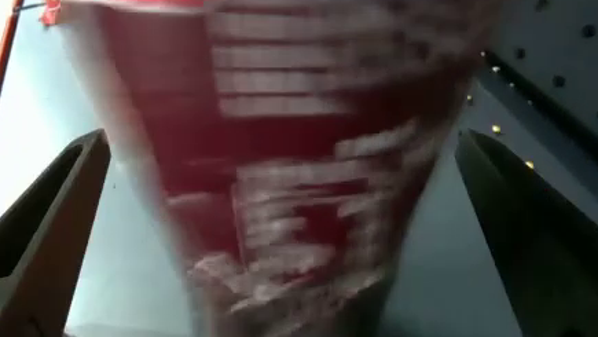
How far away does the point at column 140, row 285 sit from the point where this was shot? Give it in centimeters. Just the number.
23.1

